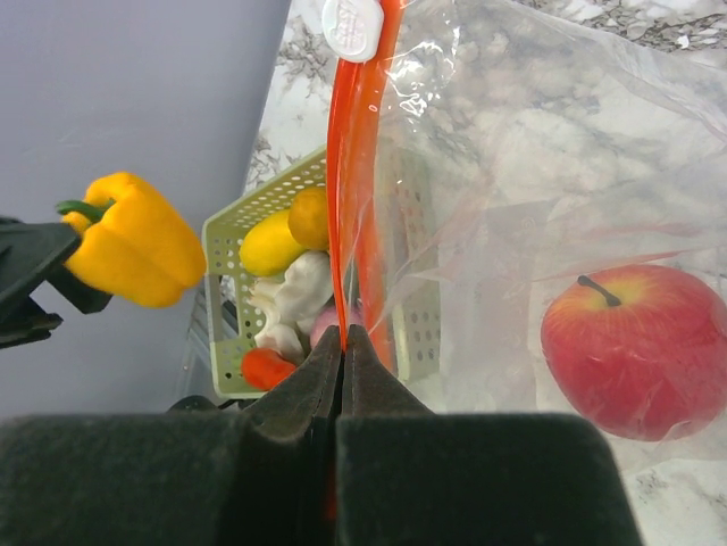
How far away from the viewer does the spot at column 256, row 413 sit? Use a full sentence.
The estimated depth of the spot at column 256, row 413 from the camera is 7.5 centimeters.
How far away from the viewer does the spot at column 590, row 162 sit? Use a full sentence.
The estimated depth of the spot at column 590, row 162 from the camera is 30.7 centimeters.
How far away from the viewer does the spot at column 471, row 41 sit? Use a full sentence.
The estimated depth of the spot at column 471, row 41 from the camera is 37.1 centimeters.
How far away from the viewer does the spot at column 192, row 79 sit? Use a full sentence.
The estimated depth of the spot at column 192, row 79 from the camera is 58.1 centimeters.
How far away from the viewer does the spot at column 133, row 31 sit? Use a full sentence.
The estimated depth of the spot at column 133, row 31 from the camera is 51.9 centimeters.
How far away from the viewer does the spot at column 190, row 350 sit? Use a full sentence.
The estimated depth of the spot at column 190, row 350 from the camera is 73.9 centimeters.
